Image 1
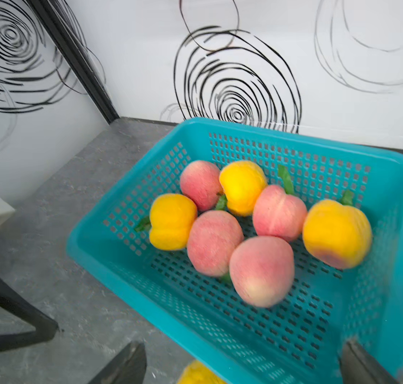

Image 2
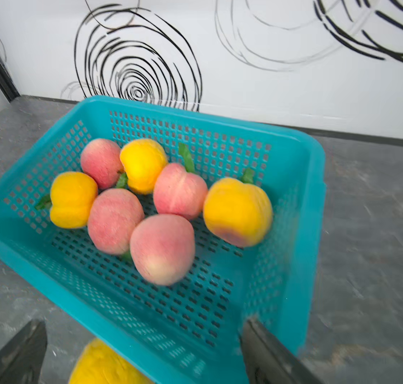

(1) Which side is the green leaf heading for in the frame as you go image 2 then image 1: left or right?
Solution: Right.
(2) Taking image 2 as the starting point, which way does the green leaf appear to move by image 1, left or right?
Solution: Right.
